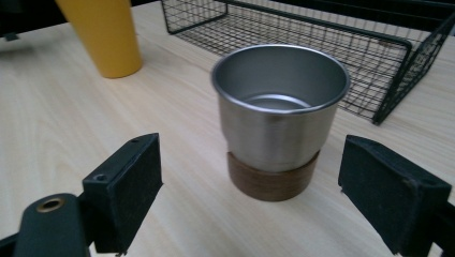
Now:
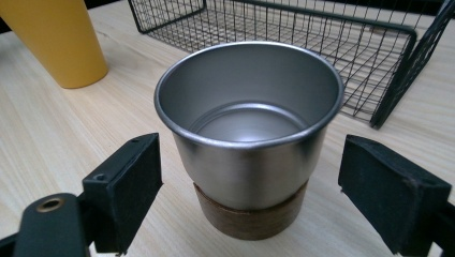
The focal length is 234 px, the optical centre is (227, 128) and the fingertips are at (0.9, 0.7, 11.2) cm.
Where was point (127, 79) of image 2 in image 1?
[159, 73]
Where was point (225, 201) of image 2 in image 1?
[254, 162]
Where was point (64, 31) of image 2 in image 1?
[113, 27]
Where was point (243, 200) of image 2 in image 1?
[267, 160]
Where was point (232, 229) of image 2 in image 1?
[256, 190]
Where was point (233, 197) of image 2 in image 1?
[260, 157]
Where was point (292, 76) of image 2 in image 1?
[310, 72]
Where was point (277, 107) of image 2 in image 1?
[295, 98]
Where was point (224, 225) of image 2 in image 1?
[251, 186]
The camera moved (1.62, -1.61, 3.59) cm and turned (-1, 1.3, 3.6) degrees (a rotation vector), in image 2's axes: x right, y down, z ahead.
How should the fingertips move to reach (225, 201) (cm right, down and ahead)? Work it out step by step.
Same point in image 1: (254, 162)
Lens distortion: small
Corrected for the turn = (254, 162) rotated by (1, -1.3, -3.6) degrees = (251, 156)
Parallax in y = 156 - 201 = -45 px
Pixels from centre = 156 - 128 = 28 px
Depth = (focal length × move down - pixels from centre × move ahead) / parallax = (234 × (-1.61) - 28 × 3.59) / (-45) = (-376.74 - 100.52) / (-45) = -477.26 / (-45) = 10.6 cm
Right of the camera = (x - centre x) × depth / focal length = (225 - 227) × 10.6 / 234 = -0.1 cm
Down from the camera = (y - centre y) × depth / focal length = (201 - 128) × 10.6 / 234 = 3.3 cm
From the fingertips = (right, down, depth) - fingertips = (-0.1, 3.3, 10.6) - (0.9, 0.7, 11.2) = (-1.0, 2.6, -0.6) cm
Between the fingers? no
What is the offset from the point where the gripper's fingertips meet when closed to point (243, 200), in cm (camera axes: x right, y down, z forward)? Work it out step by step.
Same point in image 1: (267, 160)
Lens distortion: small
Corrected for the turn = (267, 160) rotated by (1, -1.3, -3.6) degrees = (263, 153)
Parallax in y = 153 - 200 = -47 px
Pixels from centre = 153 - 128 = 25 px
Depth = (focal length × move down - pixels from centre × move ahead) / parallax = (234 × (-1.61) - 25 × 3.59) / (-47) = (-376.74 - 89.75) / (-47) = -466.49 / (-47) = 9.9 cm
Right of the camera = (x - centre x) × depth / focal length = (243 - 227) × 9.9 / 234 = 0.7 cm
Down from the camera = (y - centre y) × depth / focal length = (200 - 128) × 9.9 / 234 = 3.0 cm
From the fingertips = (right, down, depth) - fingertips = (0.7, 3.0, 9.9) - (0.9, 0.7, 11.2) = (-0.2, 2.3, -1.3) cm
Between the fingers? no
